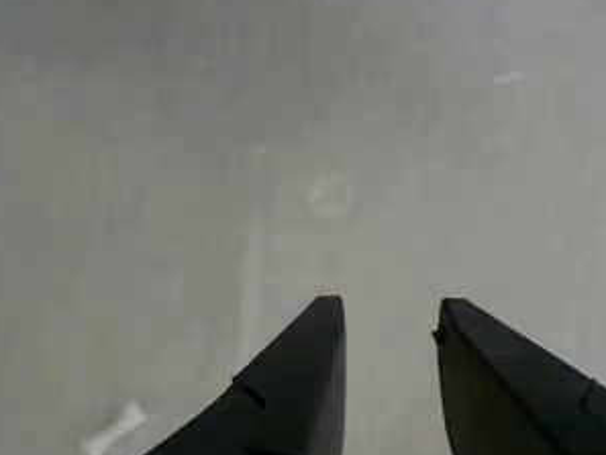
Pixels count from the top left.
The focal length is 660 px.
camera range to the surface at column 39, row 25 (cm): 32
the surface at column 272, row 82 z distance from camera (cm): 30
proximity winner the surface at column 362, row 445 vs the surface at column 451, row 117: surface at column 362, row 445
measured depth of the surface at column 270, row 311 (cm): 26
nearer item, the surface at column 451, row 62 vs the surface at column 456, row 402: surface at column 456, row 402
